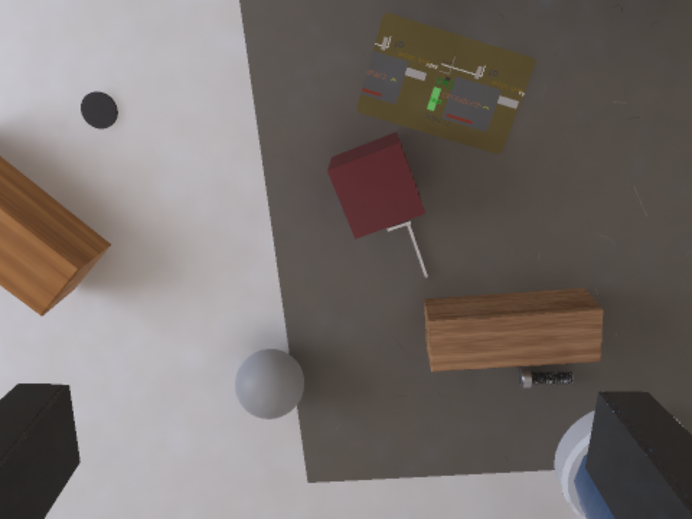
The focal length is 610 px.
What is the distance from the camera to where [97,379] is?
0.407 m

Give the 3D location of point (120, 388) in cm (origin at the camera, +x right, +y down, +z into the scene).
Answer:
(-15.1, 8.7, 40.9)

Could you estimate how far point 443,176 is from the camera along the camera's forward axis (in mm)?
351

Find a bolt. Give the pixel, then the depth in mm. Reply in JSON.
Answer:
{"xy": [542, 378], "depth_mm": 383}

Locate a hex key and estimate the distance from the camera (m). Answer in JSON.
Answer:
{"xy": [414, 244], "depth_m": 0.362}

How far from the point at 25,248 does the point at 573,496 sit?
1.207ft

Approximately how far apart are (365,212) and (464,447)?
193 mm

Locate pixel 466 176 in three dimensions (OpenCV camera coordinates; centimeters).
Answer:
(6.9, -4.8, 35.0)

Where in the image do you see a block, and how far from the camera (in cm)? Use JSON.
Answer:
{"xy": [375, 186], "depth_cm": 31.4}

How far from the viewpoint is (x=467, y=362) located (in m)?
0.353

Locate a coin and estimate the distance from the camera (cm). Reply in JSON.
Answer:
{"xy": [98, 110], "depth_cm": 34.4}

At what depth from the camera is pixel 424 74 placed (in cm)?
33.1

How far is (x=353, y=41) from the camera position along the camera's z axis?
32.8 centimetres

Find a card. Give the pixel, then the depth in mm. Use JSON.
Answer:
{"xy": [444, 84], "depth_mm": 333}

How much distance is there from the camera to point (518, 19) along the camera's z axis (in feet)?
1.052

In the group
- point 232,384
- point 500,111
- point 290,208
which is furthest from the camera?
point 232,384

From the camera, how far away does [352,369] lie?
1.299ft

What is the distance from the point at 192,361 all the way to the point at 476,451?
0.201 metres

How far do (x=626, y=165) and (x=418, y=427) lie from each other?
0.210m

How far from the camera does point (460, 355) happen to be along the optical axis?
35.2 centimetres

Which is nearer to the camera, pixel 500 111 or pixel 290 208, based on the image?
pixel 500 111

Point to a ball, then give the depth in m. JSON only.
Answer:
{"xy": [268, 384], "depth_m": 0.356}
